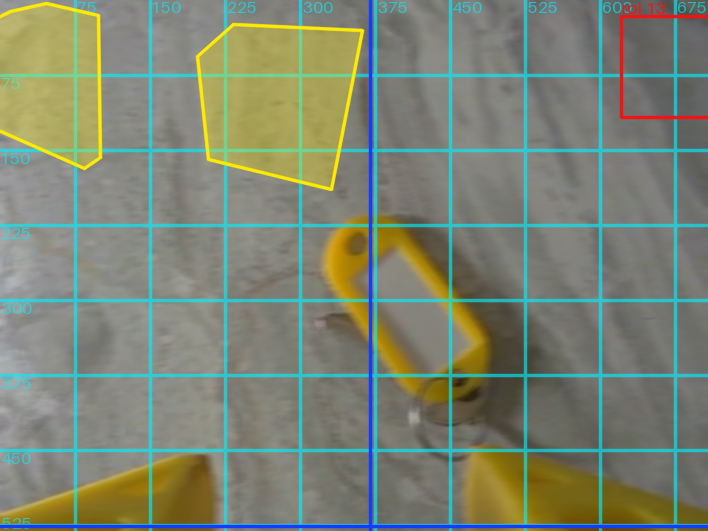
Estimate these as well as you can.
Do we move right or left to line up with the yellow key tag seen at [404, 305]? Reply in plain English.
The yellow key tag seen at [404, 305]? right.
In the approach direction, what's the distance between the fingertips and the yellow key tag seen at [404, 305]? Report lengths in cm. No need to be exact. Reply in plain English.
Roughly 5 cm.
